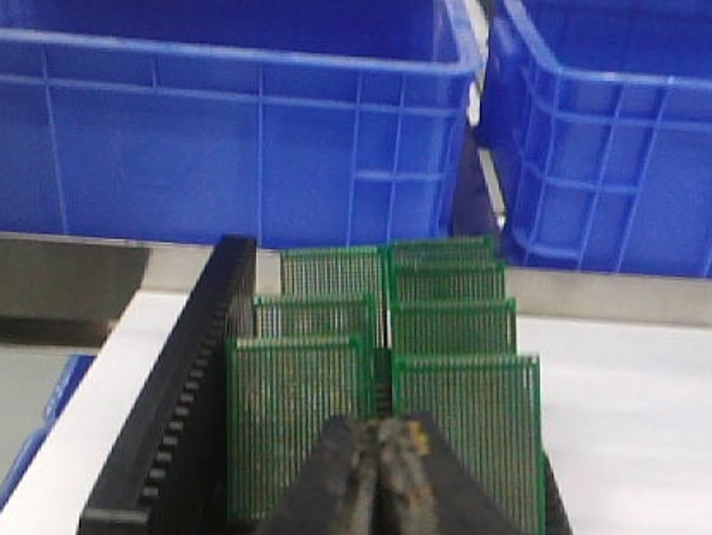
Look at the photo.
> What's the distance from my viewpoint to the black slotted rack at (x=159, y=439) in cm? Roughly is fine. Just the number.
29
> Tell me if pixel (x=377, y=353) is nearer to the camera than 18 centimetres. (Y/N)
N
> For this image, determine the depth of pixel (x=208, y=403). Measure in cm. Roughly is fine. Just the number.
35
> camera-to-pixel (x=88, y=159) minus camera-to-pixel (x=422, y=396) in cm? Roughly is fine. Just the number.
24
> Is pixel (x=233, y=36) less than 200 centimetres away from where the picture was taken? (Y/N)
Y
> Compute the depth of pixel (x=676, y=482) in camera coordinates. Measure in cm. Roughly is fine. Just the number.
44
> What's the distance to pixel (x=442, y=30) from the camera position in cm? Roughly is fine. Just the number.
71
